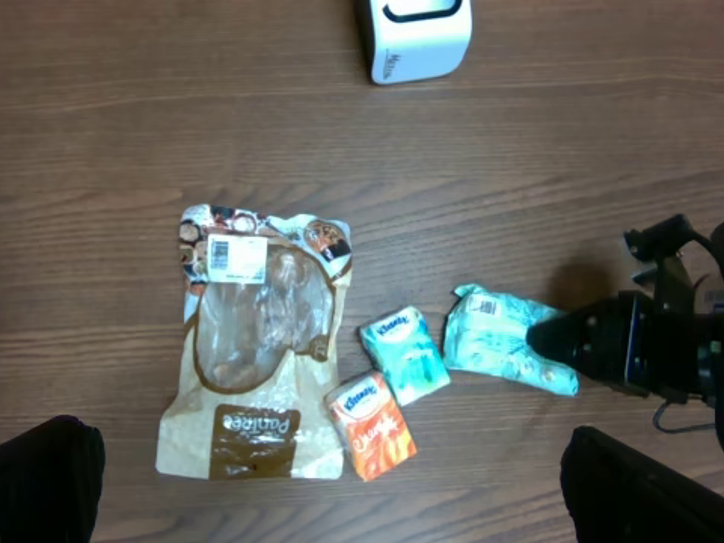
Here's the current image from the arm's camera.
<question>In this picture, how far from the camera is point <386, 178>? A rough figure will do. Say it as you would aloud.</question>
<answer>forty-seven centimetres</answer>
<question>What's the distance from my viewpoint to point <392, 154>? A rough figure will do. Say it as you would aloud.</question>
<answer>forty-seven centimetres</answer>
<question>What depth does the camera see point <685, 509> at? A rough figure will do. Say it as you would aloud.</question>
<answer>seven centimetres</answer>
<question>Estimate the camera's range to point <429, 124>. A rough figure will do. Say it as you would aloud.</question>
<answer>forty-eight centimetres</answer>
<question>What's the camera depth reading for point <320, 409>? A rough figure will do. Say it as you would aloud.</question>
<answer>forty centimetres</answer>
